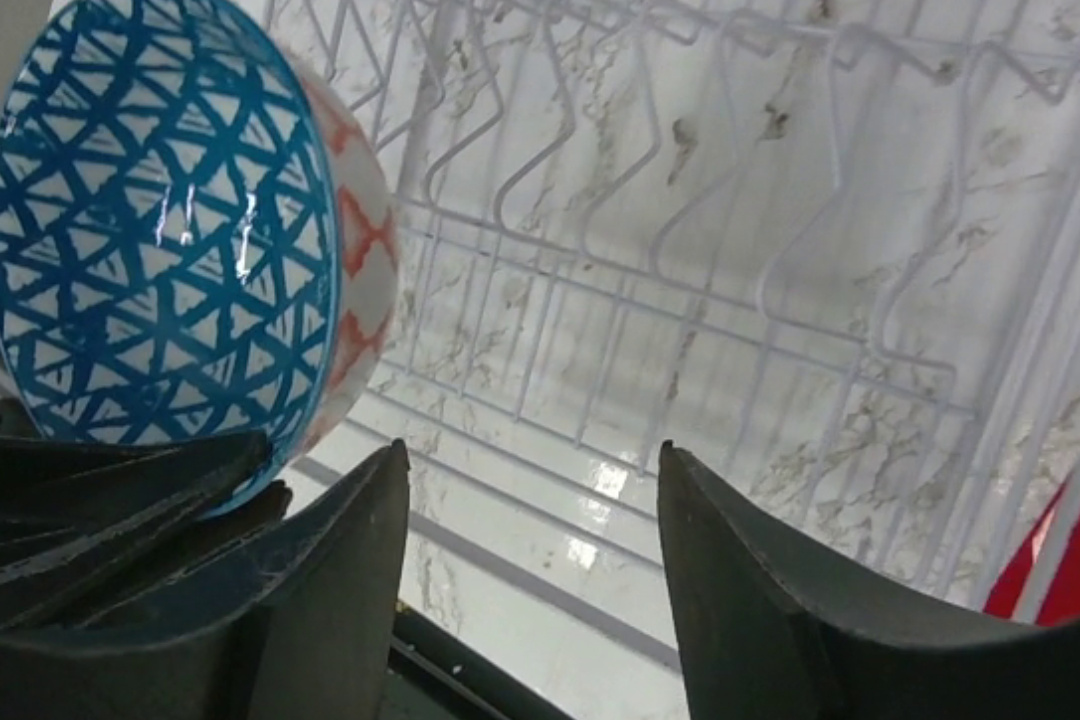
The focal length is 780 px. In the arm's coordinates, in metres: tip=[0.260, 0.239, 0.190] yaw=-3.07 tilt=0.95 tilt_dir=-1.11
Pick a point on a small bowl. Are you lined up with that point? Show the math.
Small bowl: pixel (193, 271)
Spot straight below the gripper: (745, 405)
Error right in the picture ≈ -0.114 m
Error up in the picture ≈ 0.044 m
Picture right, in the arm's axes = (cos(yaw), sin(yaw)) = (cos(-3.07), sin(-3.07)) = (-0.997, -0.072)
Picture up, in the arm's axes = (-sin(yaw), cos(yaw)) = (0.072, -0.997)
Move = error right * picture right + error up * picture up = -0.114 * (-0.997, -0.072) + 0.044 * (0.072, -0.997) = (0.117, -0.036) m
New position = tip + move = (0.260, 0.239) + (0.117, -0.036) = (0.377, 0.203) m
Length of the move = sqrt(0.117^2 + (-0.036)^2) = 0.122 m
Lined up (within 0.02 m)? 0.122 >= 0.02, so no
